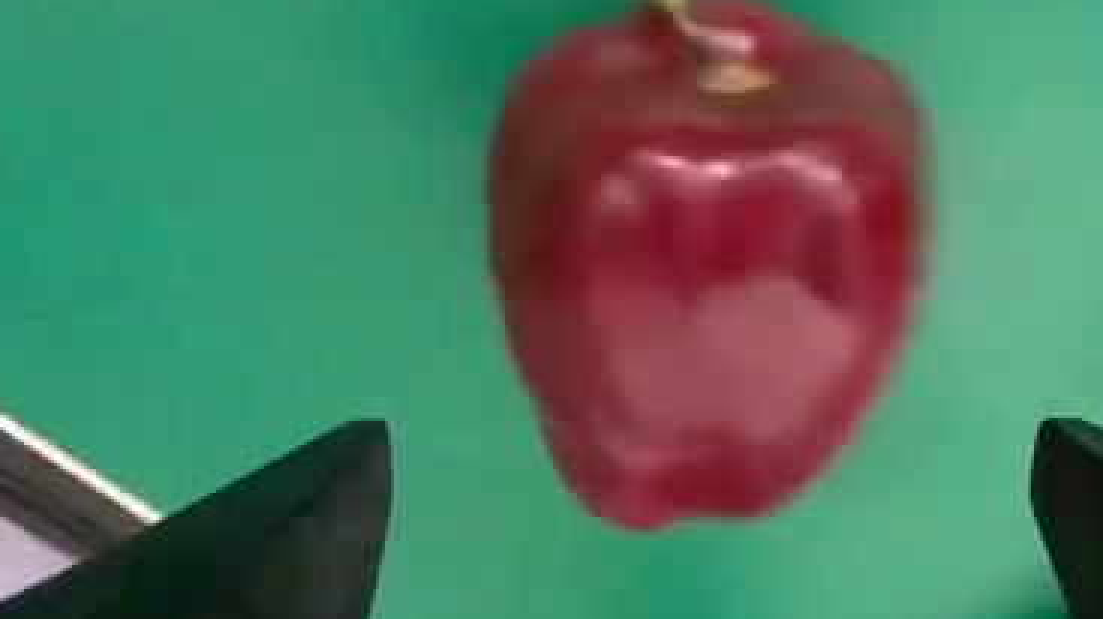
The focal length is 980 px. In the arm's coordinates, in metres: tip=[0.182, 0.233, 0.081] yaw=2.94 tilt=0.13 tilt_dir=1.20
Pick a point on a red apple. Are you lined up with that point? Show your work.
Red apple: pixel (710, 250)
Where the gripper would land: (723, 331)
Error right in the picture: about -0.001 m
Error up in the picture: about 0.012 m
Picture right, in the arm's axes = (cos(yaw), sin(yaw)) = (cos(2.94), sin(2.94)) = (-0.980, 0.200)
Picture up, in the arm's axes = (-sin(yaw), cos(yaw)) = (-0.200, -0.980)
Move = error right * picture right + error up * picture up = -0.001 * (-0.980, 0.200) + 0.012 * (-0.200, -0.980) = (-0.001, -0.012) m
Target = tip + move = (0.182, 0.233) + (-0.001, -0.012) = (0.181, 0.221) m
Length of the move = sqrt((-0.001)^2 + (-0.012)^2) = 0.012 m
Lined up (within 0.02 m)? 0.012 < 0.02, so yes
